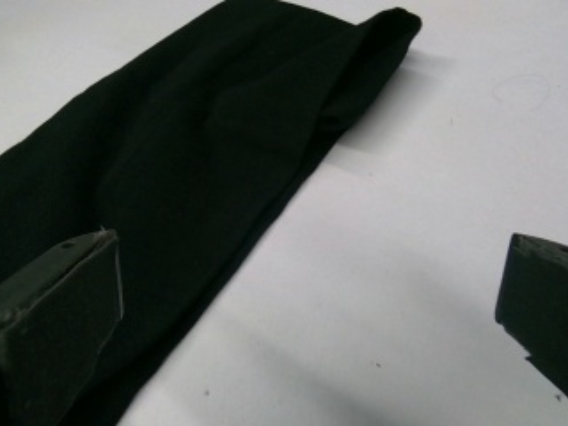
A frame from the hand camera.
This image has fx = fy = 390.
Prompt: What depth does the camera see the spot at pixel 78,165 at?
[a] 5.9 centimeters
[b] 23.0 centimeters
[c] 14.6 centimeters
[d] 9.3 centimeters
Response: b

Prompt: Depth to the spot at pixel 313,39, please.
[a] 27.0 centimeters
[b] 18.0 centimeters
[c] 8.0 centimeters
[d] 12.0 centimeters
Response: a

Prompt: Estimate depth: the spot at pixel 359,171.
[a] 14.8 centimeters
[b] 21.3 centimeters
[c] 10.3 centimeters
[d] 7.2 centimeters
Response: b

Prompt: Camera-to-spot at pixel 515,141 range?
[a] 39.0 centimeters
[b] 20.9 centimeters
Response: b

